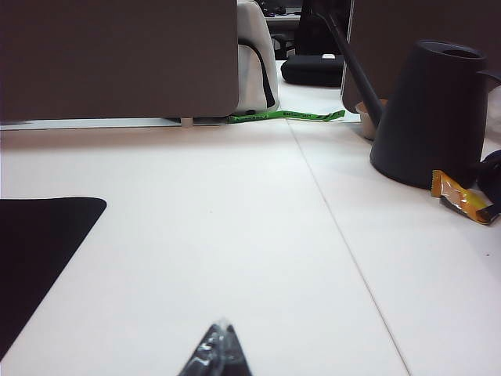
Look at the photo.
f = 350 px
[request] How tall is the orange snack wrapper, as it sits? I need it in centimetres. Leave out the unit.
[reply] 2.4
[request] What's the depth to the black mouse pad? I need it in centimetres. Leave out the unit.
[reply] 37.6
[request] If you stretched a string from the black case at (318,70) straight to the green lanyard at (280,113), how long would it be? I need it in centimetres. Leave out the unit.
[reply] 30.7
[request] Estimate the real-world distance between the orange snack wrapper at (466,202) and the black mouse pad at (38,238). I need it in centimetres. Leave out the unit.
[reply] 48.2
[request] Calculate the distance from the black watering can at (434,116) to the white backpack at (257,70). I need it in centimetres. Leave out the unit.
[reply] 36.6
